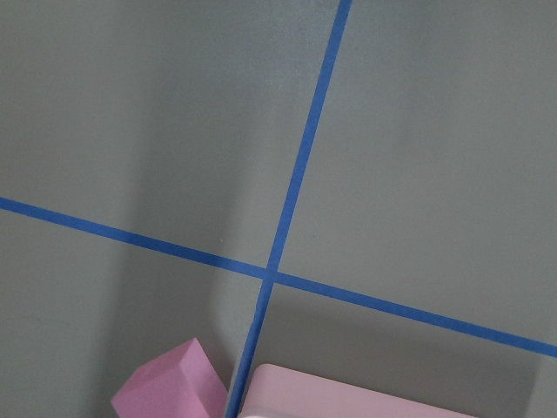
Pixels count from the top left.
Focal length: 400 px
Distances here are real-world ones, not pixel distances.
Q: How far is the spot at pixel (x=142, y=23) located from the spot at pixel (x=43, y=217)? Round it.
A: Roughly 0.19 m.
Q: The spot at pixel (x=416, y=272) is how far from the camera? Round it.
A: Roughly 0.36 m.
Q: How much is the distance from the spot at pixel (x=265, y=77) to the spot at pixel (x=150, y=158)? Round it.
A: Roughly 0.12 m.
